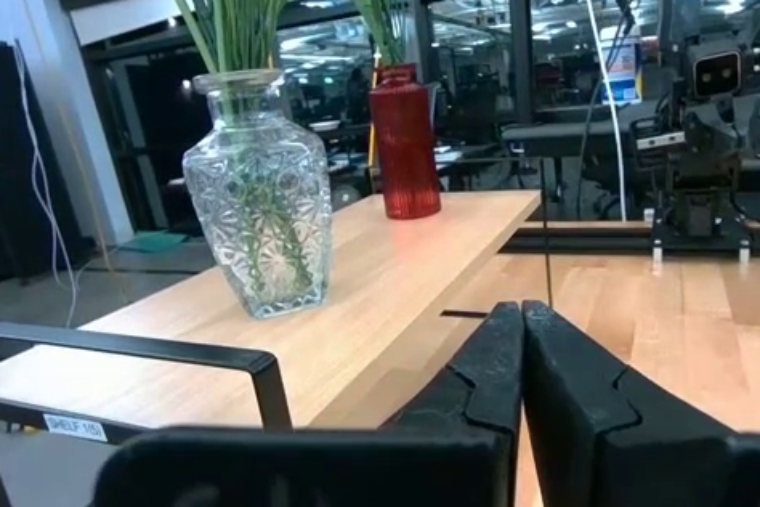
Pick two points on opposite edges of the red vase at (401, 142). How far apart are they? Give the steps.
Actual size ≈ 5.0 cm
Opposite edges: (377, 146), (433, 138)
Size in pixels = √((433 − 377)² + (146 − 138)²) = 57 px
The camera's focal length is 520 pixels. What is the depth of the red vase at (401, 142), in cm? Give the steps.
Distance = focal length × actual size / size in pixels = 520 × 5.0 / 57 = 45.6 cm
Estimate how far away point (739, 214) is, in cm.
73.3
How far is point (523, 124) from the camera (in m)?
1.18
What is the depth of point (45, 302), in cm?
313.8
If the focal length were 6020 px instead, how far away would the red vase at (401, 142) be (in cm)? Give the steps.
Distance = focal length × actual size / size in pixels = 6020 × 5.0 / 57 = 528.1 cm
